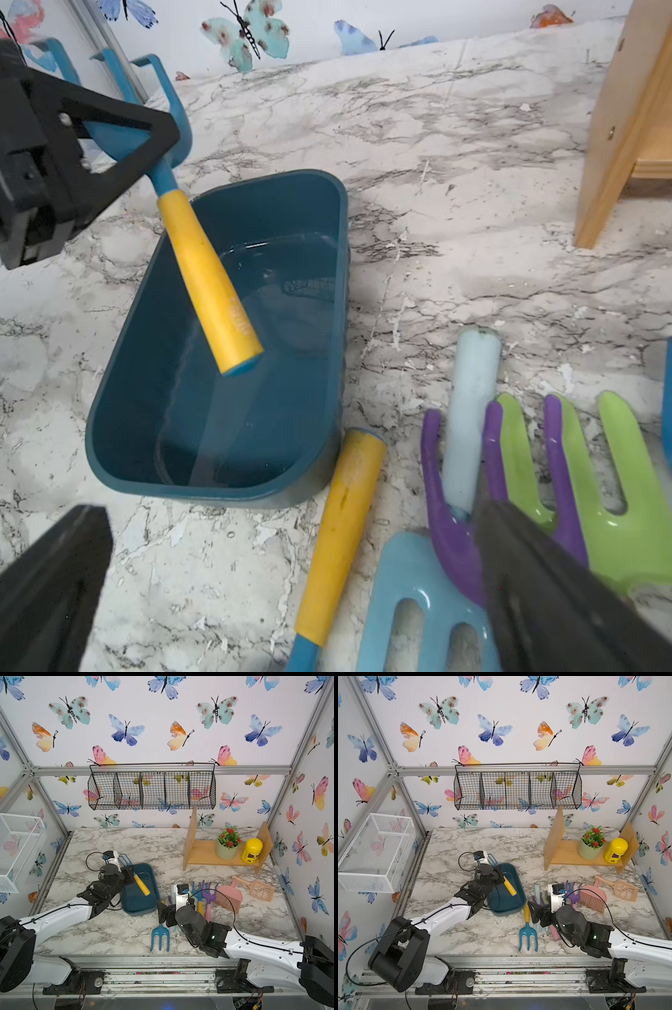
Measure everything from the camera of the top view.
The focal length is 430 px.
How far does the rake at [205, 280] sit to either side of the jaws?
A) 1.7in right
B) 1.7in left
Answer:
B)
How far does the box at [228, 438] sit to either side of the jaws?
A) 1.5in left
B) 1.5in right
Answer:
A)
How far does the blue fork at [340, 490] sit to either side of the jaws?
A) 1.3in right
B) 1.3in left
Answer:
A)
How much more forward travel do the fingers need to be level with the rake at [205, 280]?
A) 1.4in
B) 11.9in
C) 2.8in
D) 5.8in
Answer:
D)
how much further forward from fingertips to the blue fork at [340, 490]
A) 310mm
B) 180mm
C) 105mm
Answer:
C)
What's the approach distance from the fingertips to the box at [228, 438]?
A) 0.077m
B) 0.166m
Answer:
B)
